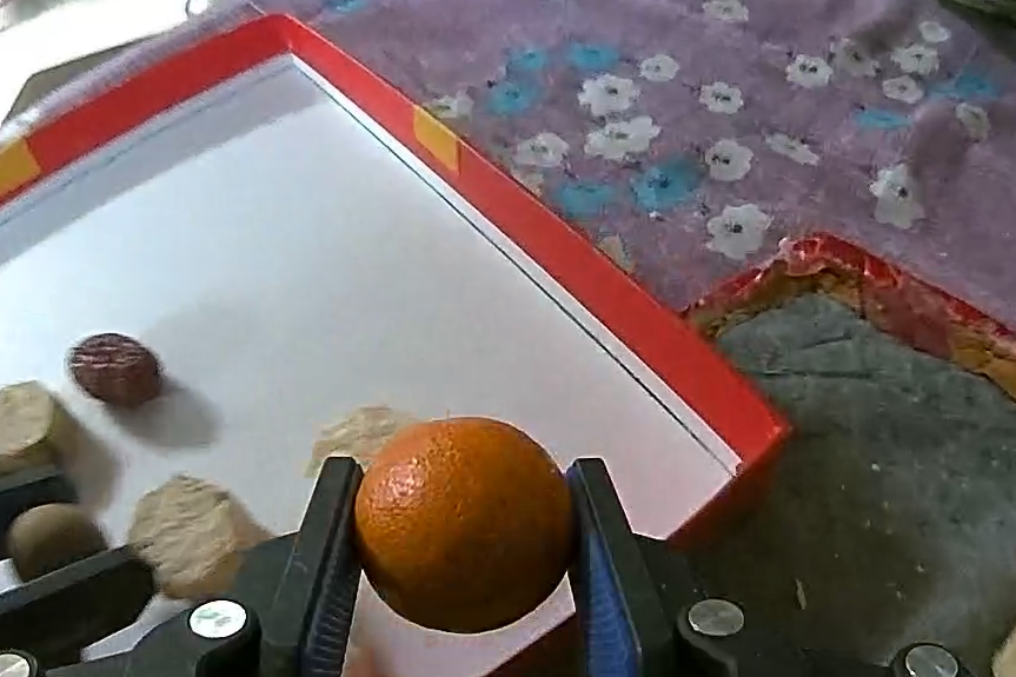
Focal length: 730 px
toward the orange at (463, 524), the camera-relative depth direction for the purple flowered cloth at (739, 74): closer
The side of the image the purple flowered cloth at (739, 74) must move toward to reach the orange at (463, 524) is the left.
